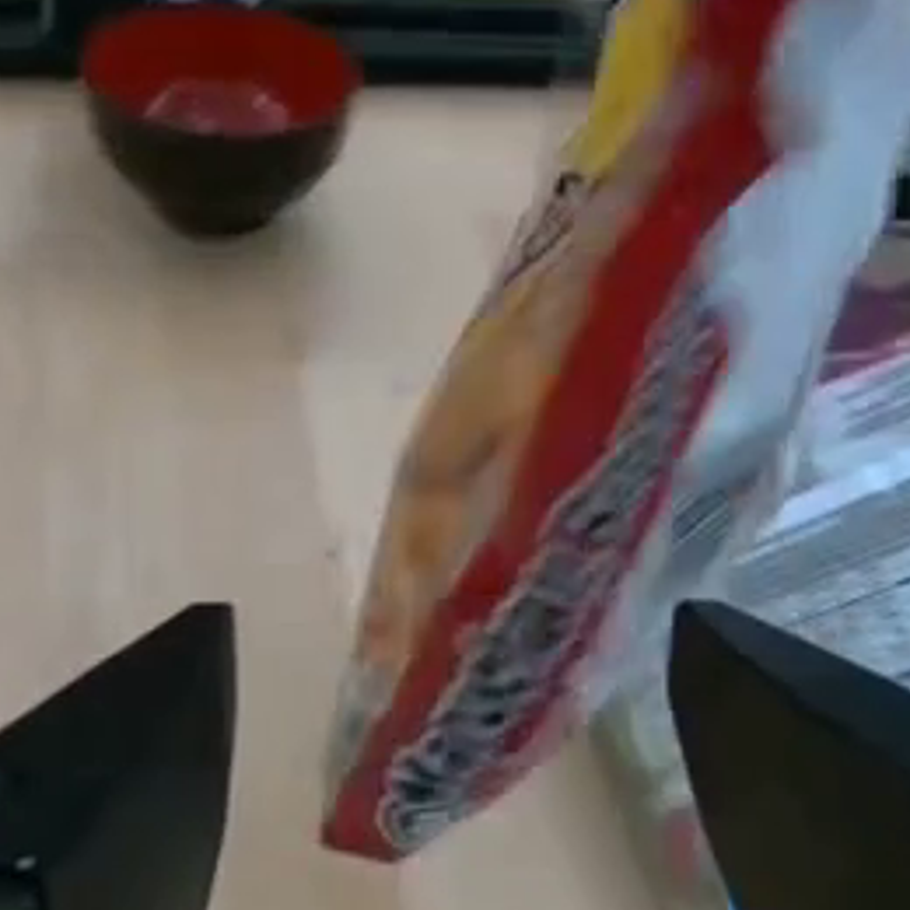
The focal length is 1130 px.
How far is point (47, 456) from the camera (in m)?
0.393
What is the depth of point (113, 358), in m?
0.430
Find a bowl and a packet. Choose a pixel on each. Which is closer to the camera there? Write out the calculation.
Bowl: at (222, 82), depth ≈ 50.1 cm
Packet: at (635, 351), depth ≈ 12.7 cm
Compare the depths: 12.7 < 50.1
Closer to the camera: packet
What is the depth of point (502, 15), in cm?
62.8
